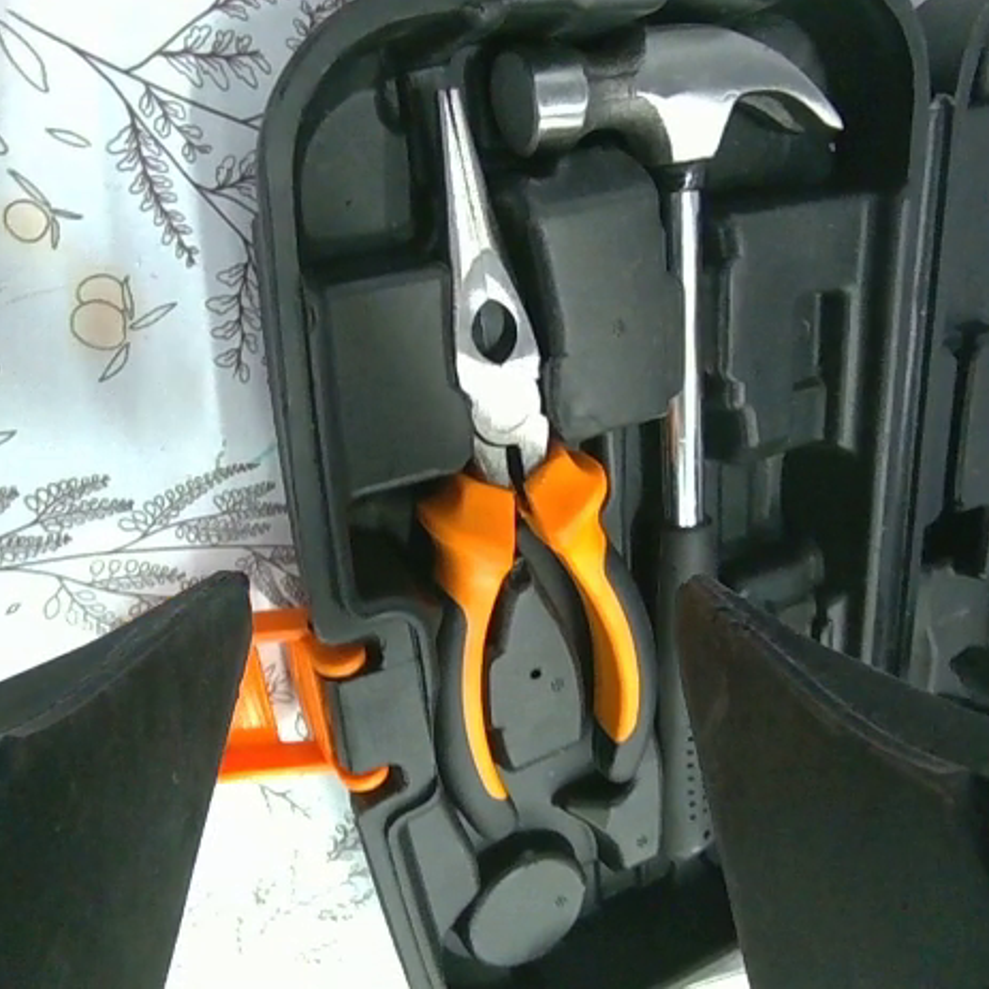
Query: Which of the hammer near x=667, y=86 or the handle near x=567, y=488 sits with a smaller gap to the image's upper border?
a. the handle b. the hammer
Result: b
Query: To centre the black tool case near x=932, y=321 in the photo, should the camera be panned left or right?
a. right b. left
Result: a
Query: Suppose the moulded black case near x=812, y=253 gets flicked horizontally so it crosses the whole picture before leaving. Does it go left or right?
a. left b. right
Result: a
